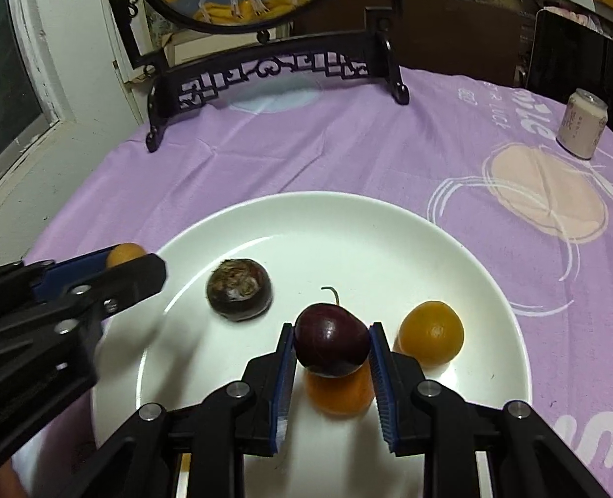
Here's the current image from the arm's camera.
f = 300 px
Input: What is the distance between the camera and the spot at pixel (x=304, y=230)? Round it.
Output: about 8 inches
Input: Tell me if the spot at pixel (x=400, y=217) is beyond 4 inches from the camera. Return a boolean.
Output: true
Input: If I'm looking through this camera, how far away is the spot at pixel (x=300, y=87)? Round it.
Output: about 17 inches
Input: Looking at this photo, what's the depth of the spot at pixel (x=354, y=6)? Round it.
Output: about 31 inches
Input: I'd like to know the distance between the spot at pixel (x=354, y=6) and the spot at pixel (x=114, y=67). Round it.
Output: about 40 inches
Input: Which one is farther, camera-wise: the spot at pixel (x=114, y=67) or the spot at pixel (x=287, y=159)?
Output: the spot at pixel (x=114, y=67)
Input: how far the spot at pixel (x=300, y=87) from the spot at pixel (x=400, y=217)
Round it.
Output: about 14 inches
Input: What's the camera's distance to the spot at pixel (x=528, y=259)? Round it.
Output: about 8 inches
